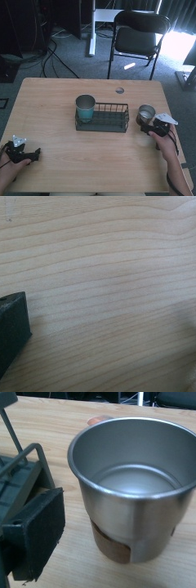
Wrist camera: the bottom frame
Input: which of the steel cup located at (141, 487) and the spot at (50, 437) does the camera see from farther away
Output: Probably the spot at (50, 437).
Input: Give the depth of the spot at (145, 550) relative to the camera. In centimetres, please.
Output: Approximately 11.6 cm.
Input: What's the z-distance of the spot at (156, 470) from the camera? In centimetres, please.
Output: The spot at (156, 470) sits about 14.1 cm away.
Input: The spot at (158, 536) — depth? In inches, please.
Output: 3.9 in from the camera.
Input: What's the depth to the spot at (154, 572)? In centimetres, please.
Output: About 12.8 cm from the camera.
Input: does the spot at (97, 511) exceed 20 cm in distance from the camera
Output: No.
